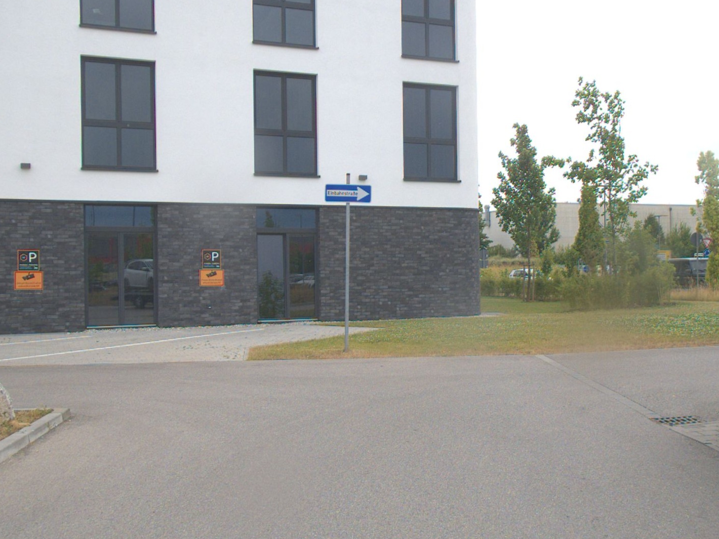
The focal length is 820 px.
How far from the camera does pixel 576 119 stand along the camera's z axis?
84.0ft

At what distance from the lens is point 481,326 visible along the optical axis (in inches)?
719

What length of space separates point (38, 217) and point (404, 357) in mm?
10057

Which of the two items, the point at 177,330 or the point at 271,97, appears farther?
the point at 271,97

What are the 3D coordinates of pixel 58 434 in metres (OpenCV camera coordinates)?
(-2.72, 1.43, 7.44)

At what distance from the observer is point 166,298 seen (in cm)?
1982

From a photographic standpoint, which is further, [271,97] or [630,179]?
[630,179]

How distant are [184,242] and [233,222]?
1288mm

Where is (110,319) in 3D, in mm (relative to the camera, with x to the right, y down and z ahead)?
(-5990, 1143, 19767)

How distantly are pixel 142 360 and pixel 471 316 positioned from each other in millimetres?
11186

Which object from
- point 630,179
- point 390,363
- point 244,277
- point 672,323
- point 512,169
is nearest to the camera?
point 390,363

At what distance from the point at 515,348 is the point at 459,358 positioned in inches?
58.9

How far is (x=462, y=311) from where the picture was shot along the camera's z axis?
22.7 m

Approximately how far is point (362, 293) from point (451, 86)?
241 inches

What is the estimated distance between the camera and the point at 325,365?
12.5m

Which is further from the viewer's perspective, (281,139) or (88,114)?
(281,139)

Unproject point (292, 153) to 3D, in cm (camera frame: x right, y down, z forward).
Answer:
(-175, -289, 2139)

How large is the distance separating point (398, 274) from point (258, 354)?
28.9 ft

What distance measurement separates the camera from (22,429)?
7248mm

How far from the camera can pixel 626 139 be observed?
25021 millimetres

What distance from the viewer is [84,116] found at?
19.2 m

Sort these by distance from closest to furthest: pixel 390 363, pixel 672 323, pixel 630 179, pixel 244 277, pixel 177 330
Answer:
pixel 390 363
pixel 672 323
pixel 177 330
pixel 244 277
pixel 630 179

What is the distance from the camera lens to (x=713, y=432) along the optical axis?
7.71 metres
